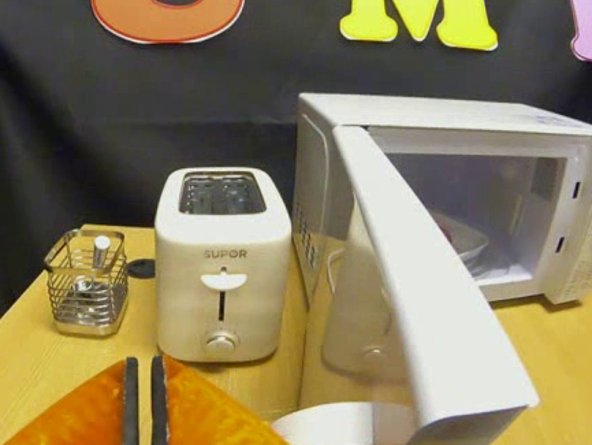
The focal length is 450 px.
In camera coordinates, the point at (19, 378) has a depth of 32.3cm.
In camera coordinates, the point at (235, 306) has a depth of 36.9cm.
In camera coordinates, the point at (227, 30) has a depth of 65.0cm.
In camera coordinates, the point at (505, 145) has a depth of 40.2cm.
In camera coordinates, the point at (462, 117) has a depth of 45.1cm.
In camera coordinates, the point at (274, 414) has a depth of 34.2cm.
